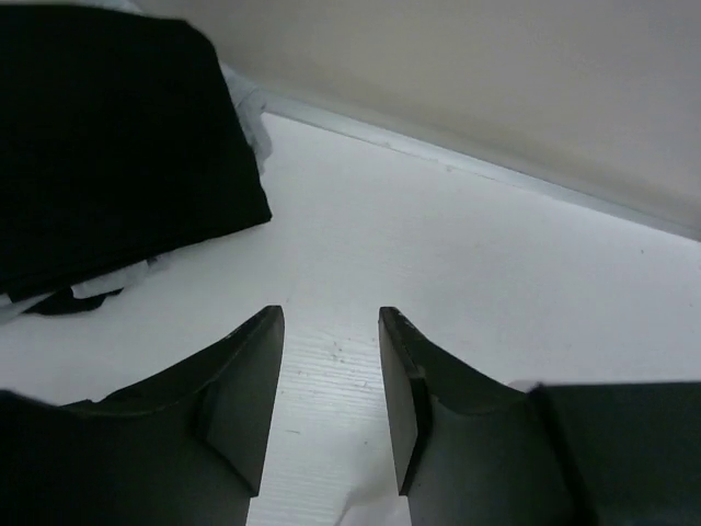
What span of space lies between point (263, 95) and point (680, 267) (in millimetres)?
503

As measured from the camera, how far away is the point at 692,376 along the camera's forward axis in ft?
1.470

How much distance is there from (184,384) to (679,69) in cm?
42.1

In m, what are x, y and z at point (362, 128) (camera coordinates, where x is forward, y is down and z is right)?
(0.420, -0.138, 0.019)

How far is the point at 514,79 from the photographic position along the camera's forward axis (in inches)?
14.18

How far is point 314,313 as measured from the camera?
35.2 cm

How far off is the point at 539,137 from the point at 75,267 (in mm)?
419

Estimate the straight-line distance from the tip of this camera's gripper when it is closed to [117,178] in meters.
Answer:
0.197

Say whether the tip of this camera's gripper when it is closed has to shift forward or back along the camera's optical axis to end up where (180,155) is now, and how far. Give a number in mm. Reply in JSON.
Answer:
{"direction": "forward", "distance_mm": 144}

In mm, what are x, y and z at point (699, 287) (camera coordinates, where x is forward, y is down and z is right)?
(491, 22, 415)

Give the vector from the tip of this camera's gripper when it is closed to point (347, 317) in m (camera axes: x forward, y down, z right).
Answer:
(0.210, 0.024, 0.009)

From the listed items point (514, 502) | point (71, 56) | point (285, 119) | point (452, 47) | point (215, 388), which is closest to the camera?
point (514, 502)

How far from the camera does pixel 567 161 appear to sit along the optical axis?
1.494 ft

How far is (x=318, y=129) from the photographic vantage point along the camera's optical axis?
0.408 metres

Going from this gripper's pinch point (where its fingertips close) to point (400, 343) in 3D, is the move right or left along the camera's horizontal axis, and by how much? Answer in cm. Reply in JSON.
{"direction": "right", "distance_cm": 1.9}

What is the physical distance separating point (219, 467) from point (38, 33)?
0.298 metres

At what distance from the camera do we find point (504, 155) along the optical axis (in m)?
0.456

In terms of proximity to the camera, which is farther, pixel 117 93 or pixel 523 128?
pixel 523 128

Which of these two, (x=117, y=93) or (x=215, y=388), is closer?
(x=215, y=388)

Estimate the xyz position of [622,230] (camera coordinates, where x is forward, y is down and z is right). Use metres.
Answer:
(0.484, -0.044, 0.321)

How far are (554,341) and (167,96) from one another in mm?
396

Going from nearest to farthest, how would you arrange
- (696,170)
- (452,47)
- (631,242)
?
(452,47) < (696,170) < (631,242)

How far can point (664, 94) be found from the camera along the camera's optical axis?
0.352 meters

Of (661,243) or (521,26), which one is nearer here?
(521,26)

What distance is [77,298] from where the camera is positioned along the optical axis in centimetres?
29.2

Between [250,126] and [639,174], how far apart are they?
0.414 metres

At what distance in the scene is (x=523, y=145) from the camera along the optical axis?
1.442 feet
